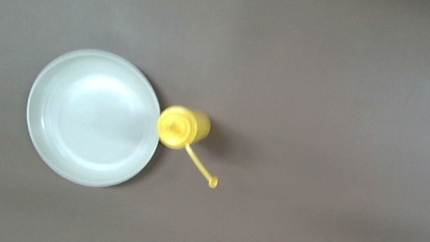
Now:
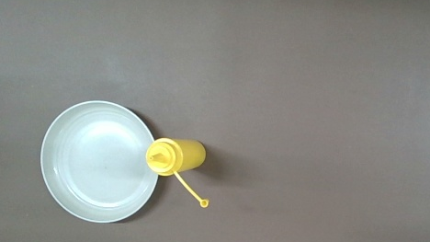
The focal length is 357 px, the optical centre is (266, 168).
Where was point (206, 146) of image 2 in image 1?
[212, 119]
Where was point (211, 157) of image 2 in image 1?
[216, 132]
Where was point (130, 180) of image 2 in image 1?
[125, 144]
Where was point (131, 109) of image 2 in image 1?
[137, 68]
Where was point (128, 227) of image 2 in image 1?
[117, 194]
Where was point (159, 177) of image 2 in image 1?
[159, 145]
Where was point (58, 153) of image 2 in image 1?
[47, 103]
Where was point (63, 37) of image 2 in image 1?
out of view
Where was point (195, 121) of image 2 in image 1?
[204, 92]
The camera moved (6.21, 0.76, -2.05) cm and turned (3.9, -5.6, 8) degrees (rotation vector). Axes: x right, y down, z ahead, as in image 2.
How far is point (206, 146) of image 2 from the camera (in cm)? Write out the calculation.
Match in image 1: (212, 119)
Lens distortion: small
With the camera's turn undone = (212, 119) rotated by (-3.9, 5.6, -8) degrees = (243, 149)
Disparity in x = 243 − 206 = 37 px
Pixels from centre = 243 − 266 = -23 px
Depth = (focal length × move right − pixels from centre × move ahead) ÷ disparity = (357 × 6.21 − (-23) × (-2.05)) ÷ 37 = (2216.97 − 47.15) ÷ 37 = 2169.82 ÷ 37 = 58.6 cm
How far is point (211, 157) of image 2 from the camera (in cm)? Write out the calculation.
Match in image 1: (216, 132)
Lens distortion: small
With the camera's turn undone = (216, 132) rotated by (-3.9, 5.6, -8) degrees = (248, 161)
Disparity in x = 248 − 211 = 37 px
Pixels from centre = 248 − 266 = -18 px
Depth = (focal length × move right − pixels from centre × move ahead) ÷ disparity = (357 × 6.21 − (-18) × (-2.05)) ÷ 37 = (2216.97 − 36.9) ÷ 37 = 2180.07 ÷ 37 = 58.9 cm
